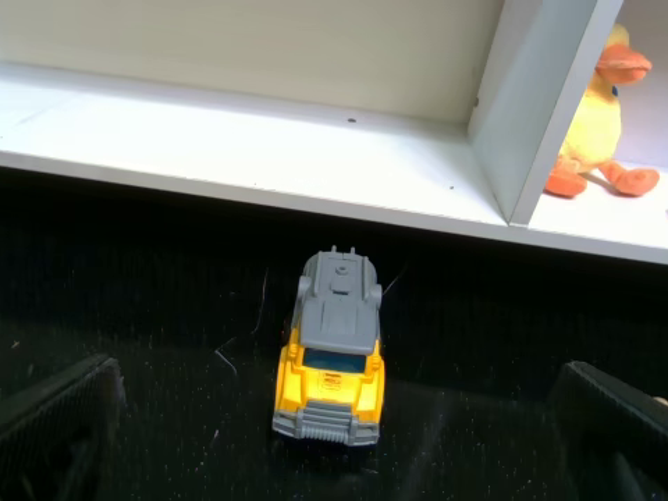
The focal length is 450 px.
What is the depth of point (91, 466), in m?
0.089
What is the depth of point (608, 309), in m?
0.387
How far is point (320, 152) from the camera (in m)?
0.357
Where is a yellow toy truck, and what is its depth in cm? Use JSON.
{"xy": [330, 370], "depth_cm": 23.5}
